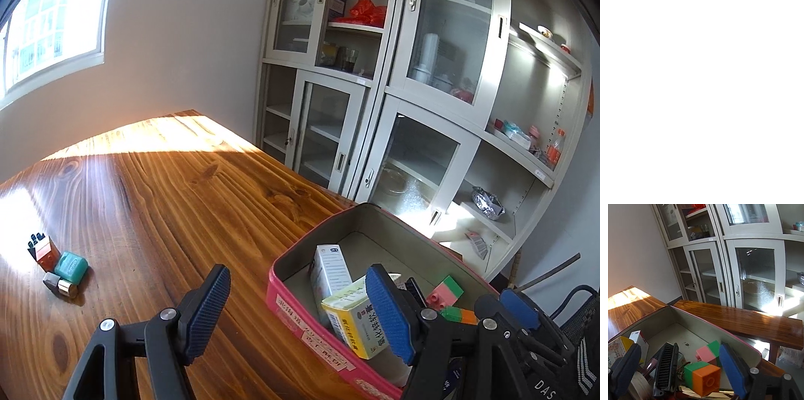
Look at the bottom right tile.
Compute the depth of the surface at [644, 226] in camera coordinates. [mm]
1185
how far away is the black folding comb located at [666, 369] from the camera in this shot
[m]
0.154
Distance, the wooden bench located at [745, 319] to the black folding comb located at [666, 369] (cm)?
68.3
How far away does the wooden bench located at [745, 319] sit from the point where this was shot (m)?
0.768
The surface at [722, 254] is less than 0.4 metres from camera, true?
no
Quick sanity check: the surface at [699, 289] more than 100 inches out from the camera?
no
